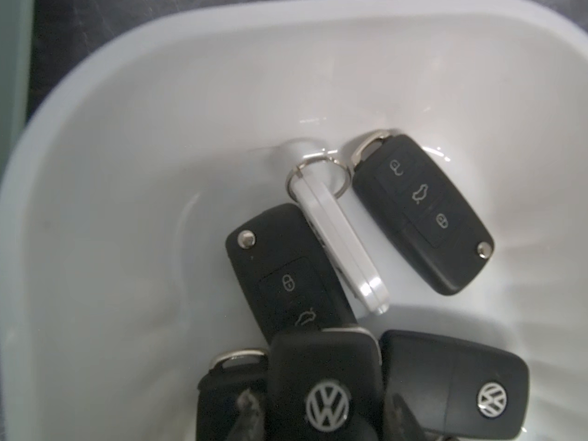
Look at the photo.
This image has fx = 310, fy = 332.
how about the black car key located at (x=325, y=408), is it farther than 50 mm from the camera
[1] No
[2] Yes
[2] Yes
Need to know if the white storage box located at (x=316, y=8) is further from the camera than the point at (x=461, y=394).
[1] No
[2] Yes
[1] No
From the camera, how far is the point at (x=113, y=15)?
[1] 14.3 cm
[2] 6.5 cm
[1] 14.3 cm
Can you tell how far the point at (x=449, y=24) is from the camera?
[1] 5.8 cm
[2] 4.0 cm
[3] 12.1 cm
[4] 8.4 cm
[4] 8.4 cm
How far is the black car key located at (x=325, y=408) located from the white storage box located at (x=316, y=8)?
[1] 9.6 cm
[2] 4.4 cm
[1] 9.6 cm
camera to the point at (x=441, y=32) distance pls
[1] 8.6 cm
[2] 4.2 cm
[1] 8.6 cm
